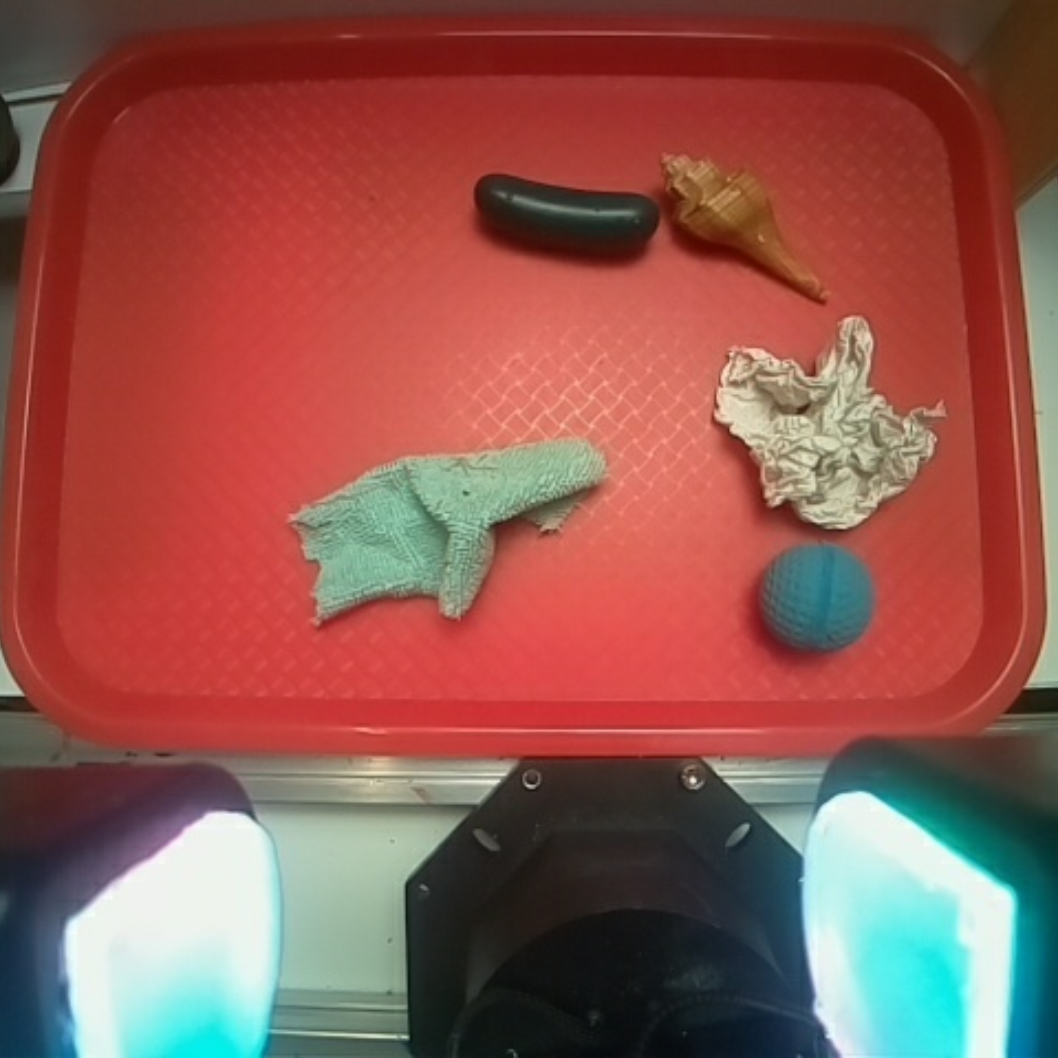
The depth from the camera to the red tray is 28 cm.
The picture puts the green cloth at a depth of 27 cm.
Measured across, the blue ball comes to 4 cm.
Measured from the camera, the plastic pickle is 28 cm away.
